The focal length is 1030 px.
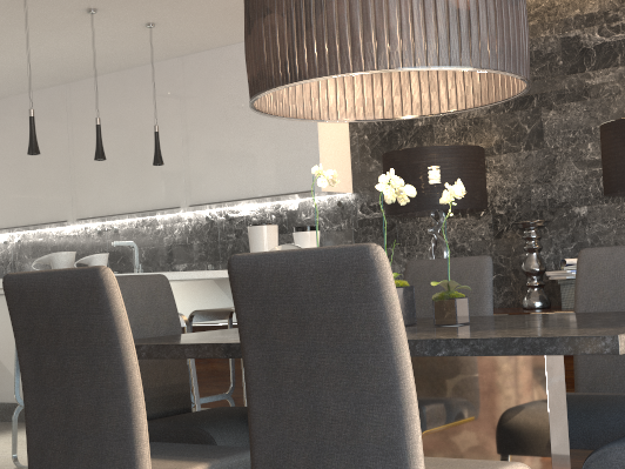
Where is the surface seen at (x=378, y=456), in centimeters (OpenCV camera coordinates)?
(12, 41, 190)

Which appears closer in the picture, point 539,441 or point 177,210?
point 539,441

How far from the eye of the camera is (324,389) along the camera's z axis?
1.96 metres

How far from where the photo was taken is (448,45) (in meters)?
2.60

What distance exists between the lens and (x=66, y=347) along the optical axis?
237 centimetres

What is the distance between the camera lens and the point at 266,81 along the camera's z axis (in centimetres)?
277

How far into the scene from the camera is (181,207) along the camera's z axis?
7.12m

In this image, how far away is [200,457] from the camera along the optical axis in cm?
251

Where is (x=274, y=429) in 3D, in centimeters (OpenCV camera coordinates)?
(-8, 39, 204)

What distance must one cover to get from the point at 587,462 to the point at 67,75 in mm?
5913

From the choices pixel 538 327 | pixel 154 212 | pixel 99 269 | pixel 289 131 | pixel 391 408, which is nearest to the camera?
pixel 391 408

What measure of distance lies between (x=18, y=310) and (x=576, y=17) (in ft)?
14.1

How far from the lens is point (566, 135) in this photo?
5.88 metres

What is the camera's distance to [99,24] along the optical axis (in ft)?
20.2

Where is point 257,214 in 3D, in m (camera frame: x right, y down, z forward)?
(-0.38, -0.14, 7.15)

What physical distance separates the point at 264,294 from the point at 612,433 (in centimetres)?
144

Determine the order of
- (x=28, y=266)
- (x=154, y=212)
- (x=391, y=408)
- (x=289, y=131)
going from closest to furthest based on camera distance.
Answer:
(x=391, y=408), (x=289, y=131), (x=154, y=212), (x=28, y=266)

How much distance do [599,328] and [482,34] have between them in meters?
0.83

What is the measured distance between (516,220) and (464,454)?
3.47m

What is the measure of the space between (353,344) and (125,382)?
0.63m

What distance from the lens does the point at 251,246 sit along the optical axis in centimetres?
645

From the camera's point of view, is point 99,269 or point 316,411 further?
point 99,269

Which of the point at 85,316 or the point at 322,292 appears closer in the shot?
the point at 322,292
